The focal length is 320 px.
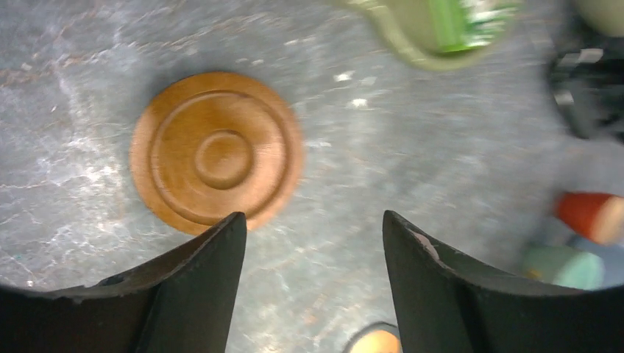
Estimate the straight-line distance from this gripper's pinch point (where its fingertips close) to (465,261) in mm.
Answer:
75

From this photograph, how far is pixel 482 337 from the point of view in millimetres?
61

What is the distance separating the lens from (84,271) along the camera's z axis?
199 millimetres

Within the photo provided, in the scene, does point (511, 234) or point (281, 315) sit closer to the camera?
point (281, 315)

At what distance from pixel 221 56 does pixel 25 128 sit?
11.0cm

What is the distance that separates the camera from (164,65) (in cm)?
18.4

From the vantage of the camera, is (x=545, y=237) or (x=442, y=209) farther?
(x=545, y=237)

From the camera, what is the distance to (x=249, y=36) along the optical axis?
0.651 ft

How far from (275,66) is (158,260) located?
6.17 inches

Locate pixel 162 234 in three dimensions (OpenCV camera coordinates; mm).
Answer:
(-104, 38, 212)

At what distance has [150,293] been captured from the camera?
0.064 meters

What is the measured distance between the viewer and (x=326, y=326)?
305 mm

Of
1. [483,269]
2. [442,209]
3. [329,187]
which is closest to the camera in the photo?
[483,269]

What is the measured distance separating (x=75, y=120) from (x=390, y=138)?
218mm

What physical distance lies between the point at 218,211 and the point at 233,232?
9.9 cm

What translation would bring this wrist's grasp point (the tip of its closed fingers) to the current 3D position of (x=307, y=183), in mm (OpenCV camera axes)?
(-5, -14, 99)

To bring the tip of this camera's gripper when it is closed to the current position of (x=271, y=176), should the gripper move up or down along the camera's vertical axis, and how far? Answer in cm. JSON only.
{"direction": "up", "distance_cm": 2.0}

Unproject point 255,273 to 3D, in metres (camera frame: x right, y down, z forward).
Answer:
(-0.049, 0.076, 0.253)

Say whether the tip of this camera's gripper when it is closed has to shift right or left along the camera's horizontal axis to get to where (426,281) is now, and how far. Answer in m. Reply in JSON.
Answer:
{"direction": "right", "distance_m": 0.033}

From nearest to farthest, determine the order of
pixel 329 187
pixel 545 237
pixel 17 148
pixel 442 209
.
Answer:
pixel 17 148
pixel 329 187
pixel 442 209
pixel 545 237

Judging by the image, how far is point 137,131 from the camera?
181 millimetres

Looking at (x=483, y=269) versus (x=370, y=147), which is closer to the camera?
(x=483, y=269)

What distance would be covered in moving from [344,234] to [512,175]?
0.220 meters

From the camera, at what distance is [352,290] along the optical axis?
12.06 inches

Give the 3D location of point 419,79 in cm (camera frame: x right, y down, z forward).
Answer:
(8.6, -8.2, 26.4)

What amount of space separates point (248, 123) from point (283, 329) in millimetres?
188

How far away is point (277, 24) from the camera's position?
20.3cm
